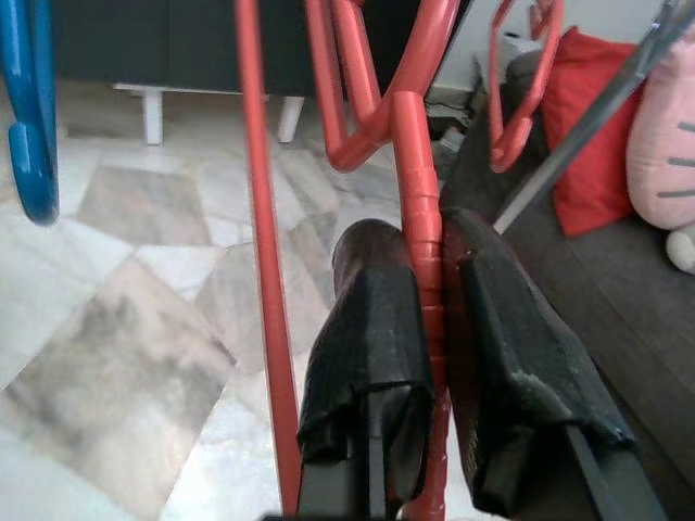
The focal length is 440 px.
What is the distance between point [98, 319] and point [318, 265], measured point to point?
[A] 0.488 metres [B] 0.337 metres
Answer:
[A] 0.488 metres
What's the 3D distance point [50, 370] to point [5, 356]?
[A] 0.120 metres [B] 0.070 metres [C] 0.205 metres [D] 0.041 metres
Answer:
[B] 0.070 metres
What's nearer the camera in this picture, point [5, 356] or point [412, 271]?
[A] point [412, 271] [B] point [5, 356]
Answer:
[A] point [412, 271]
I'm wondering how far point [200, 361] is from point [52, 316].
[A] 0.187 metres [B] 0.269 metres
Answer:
[B] 0.269 metres
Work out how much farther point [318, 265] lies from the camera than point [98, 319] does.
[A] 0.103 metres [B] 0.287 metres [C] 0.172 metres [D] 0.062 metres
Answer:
[B] 0.287 metres
